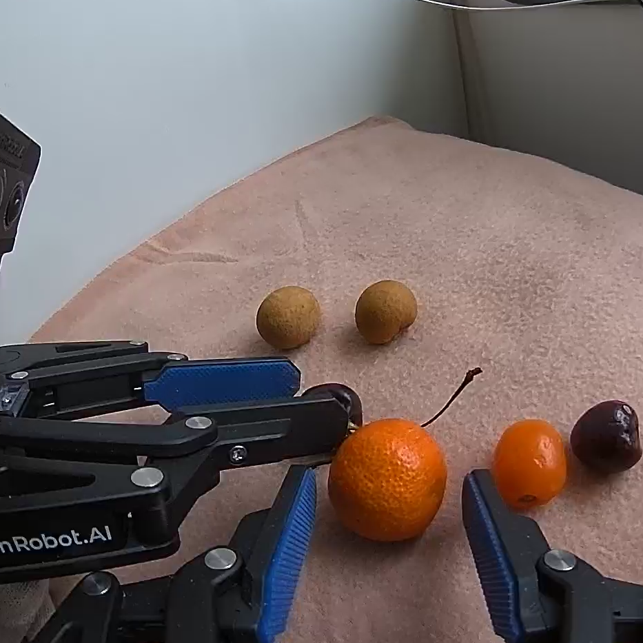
### How broad is the big orange at (386, 478)? Use inches.
Probably around 1.4 in.

### What is the depth value of the big orange at (386, 478)? Use inches.
Depth: 4.4 in.

